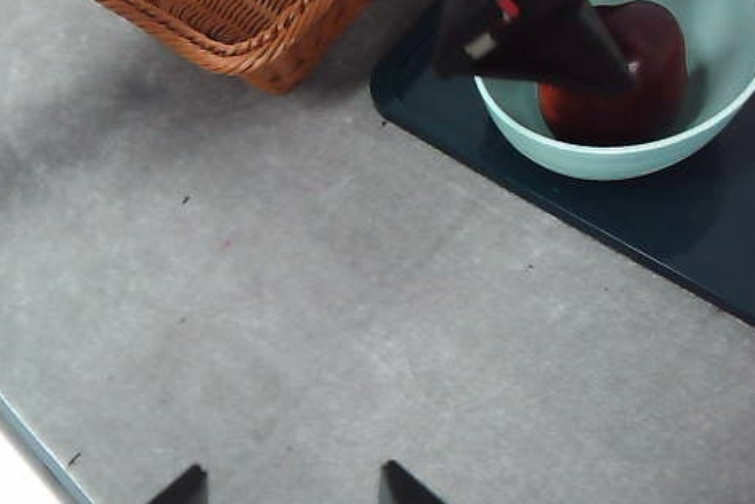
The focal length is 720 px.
> Hit the dark tray at pixel (706, 220) sideways toward the nearest side edge of the frame. Which way is that, right or left?
A. left
B. right
B
> Pulling the dark tray at pixel (706, 220) toward the side edge of the photo it's farthest from: right or left?
A. right
B. left
B
